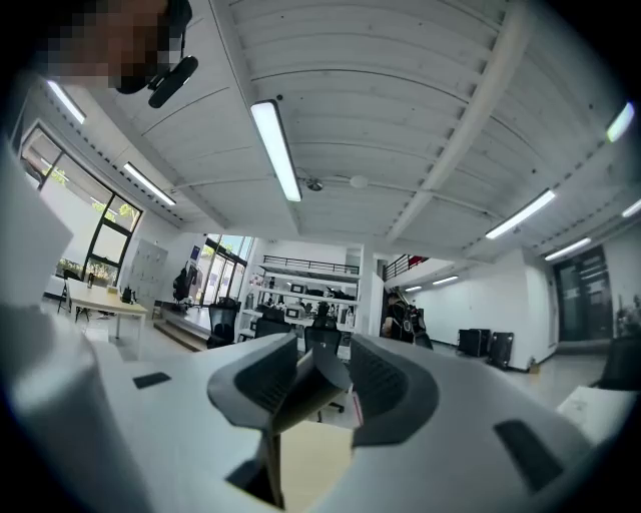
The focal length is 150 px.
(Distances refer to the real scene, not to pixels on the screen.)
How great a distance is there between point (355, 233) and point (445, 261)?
2807 mm

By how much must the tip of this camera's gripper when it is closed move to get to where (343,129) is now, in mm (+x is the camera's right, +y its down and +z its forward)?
(203, -1329, 1074)

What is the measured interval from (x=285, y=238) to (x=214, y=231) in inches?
78.04

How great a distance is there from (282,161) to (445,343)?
642.5 centimetres

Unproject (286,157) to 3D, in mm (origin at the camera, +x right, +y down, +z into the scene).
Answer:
(-329, -948, 1202)

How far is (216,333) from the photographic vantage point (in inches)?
68.80

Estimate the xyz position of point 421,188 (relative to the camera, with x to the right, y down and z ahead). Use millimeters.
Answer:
(1213, -891, 1558)

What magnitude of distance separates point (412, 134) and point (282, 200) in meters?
1.834

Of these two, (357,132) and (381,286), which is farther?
(381,286)

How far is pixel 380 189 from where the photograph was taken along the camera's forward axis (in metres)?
1.862

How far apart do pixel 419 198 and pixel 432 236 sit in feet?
4.730

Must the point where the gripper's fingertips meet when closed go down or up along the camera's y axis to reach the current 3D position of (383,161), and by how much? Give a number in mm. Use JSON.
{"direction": "up", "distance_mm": 1170}

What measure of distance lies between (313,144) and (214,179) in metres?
1.715

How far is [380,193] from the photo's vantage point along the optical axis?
6.355 feet

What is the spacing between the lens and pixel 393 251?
2.930 meters

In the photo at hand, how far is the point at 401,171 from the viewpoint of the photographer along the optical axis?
151.1cm

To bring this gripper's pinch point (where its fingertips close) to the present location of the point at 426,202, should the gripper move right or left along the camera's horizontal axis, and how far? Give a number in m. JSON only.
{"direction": "right", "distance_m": 1.335}

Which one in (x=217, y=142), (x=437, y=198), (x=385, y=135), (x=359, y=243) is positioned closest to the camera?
(x=385, y=135)

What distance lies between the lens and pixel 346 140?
129.0 centimetres

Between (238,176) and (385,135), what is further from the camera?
(238,176)

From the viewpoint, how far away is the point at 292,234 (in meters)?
3.172

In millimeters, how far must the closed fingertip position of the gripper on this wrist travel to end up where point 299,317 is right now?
2489

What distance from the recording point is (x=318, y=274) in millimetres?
2583

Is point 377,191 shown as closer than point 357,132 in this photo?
No

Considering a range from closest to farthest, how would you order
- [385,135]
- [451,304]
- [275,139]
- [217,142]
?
1. [275,139]
2. [385,135]
3. [217,142]
4. [451,304]

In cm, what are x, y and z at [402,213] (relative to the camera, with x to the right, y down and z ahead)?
(128.9, -76.6, 222.0)

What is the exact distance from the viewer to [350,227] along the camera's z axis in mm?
2964
